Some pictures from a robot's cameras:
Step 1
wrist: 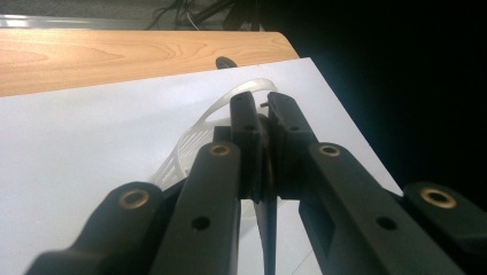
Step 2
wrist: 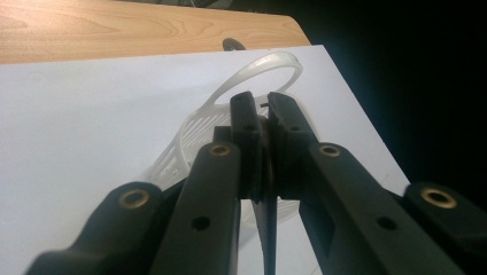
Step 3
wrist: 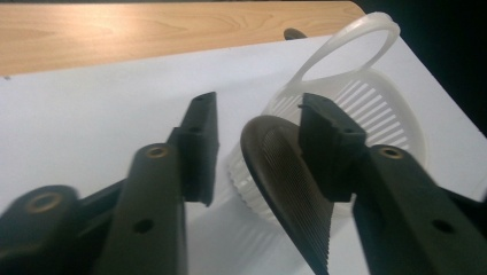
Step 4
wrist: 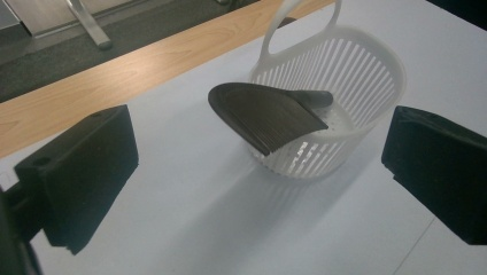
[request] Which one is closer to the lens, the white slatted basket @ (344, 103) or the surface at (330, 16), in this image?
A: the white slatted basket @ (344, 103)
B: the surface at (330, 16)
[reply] A
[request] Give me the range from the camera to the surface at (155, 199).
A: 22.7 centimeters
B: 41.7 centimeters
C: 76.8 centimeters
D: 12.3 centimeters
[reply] A
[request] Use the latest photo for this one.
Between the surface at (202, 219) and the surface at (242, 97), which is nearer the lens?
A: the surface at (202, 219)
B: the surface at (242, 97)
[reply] B
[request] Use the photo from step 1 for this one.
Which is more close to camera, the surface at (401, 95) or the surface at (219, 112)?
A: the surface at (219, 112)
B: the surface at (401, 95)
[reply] A
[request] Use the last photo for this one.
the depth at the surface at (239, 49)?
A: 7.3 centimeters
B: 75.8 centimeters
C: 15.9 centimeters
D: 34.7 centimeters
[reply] D
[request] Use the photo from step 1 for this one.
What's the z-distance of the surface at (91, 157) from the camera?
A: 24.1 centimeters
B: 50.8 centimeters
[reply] A
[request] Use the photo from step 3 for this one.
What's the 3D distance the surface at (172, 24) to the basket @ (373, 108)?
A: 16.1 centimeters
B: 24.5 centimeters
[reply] B
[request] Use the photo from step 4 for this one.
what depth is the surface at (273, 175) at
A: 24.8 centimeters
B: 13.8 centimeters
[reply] A
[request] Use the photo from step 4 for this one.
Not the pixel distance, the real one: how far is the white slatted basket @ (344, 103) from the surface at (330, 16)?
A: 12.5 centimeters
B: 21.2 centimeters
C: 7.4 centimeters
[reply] B
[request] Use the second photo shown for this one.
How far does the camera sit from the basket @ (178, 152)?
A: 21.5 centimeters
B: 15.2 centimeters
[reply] B
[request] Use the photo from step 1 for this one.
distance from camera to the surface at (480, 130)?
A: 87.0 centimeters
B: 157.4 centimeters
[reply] A
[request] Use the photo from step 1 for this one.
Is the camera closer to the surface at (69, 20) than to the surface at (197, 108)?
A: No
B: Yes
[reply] A
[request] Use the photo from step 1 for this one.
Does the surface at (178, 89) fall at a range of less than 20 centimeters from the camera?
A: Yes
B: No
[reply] B
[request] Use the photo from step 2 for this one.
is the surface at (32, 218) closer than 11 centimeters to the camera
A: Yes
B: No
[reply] B
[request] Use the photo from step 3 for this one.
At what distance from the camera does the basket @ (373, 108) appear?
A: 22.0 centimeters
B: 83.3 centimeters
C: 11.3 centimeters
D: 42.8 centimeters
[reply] A
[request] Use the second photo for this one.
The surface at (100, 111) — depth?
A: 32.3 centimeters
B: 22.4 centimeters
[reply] B
